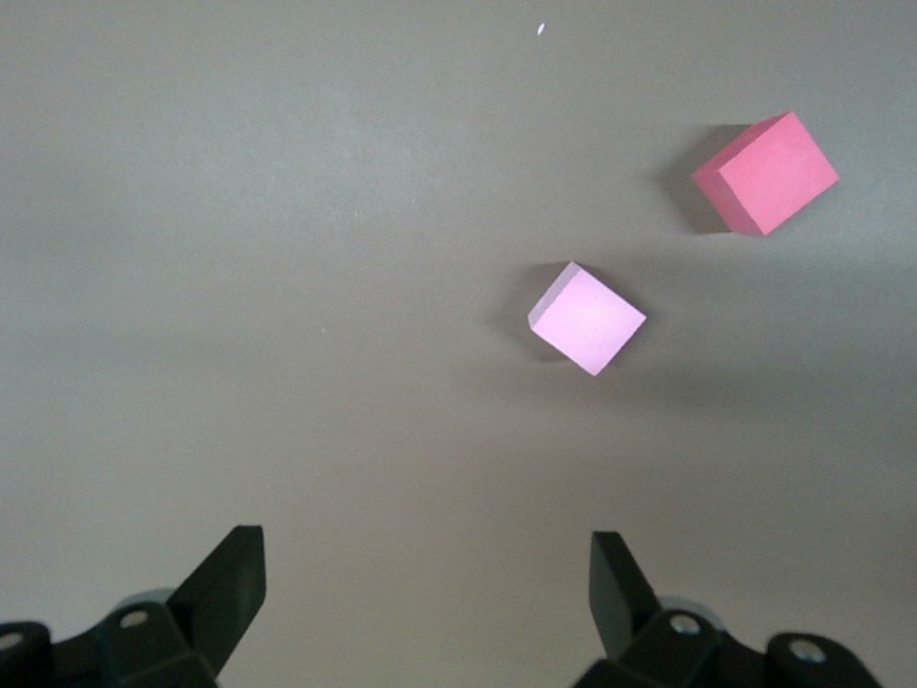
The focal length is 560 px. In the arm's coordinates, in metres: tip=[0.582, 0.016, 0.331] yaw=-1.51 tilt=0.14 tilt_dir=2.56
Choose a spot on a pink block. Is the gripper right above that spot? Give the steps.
Pink block: at (771, 171)
Spot straight below the gripper: (483, 344)
Error right in the picture ~ 0.207 m
Error up in the picture ~ 0.136 m
Picture right, in the arm's axes = (cos(yaw), sin(yaw)) = (cos(-1.51), sin(-1.51)) = (0.061, -0.998)
Picture up, in the arm's axes = (-sin(yaw), cos(yaw)) = (0.998, 0.061)
Move = error right * picture right + error up * picture up = 0.207 * (0.061, -0.998) + 0.136 * (0.998, 0.061) = (0.148, -0.198) m
New position = tip + move = (0.582, 0.016) + (0.148, -0.198) = (0.730, -0.182) m
Distance to move = sqrt(0.148**2 + (-0.198)**2) = 0.247 m
Lined up (within 0.02 m)? 0.247 >= 0.02, so no
